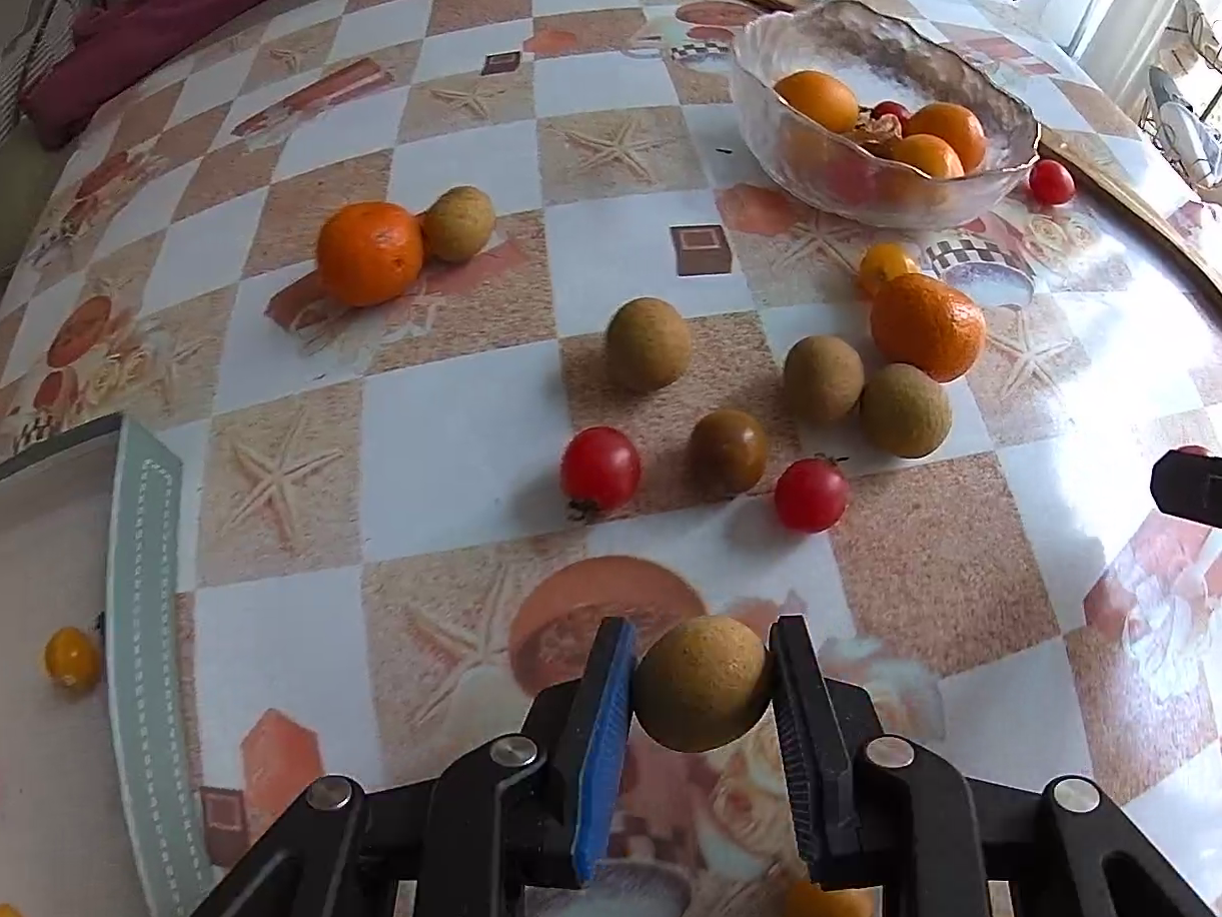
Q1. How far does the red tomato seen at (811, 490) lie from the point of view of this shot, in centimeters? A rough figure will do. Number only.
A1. 16

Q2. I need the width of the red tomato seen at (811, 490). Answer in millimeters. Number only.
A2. 20

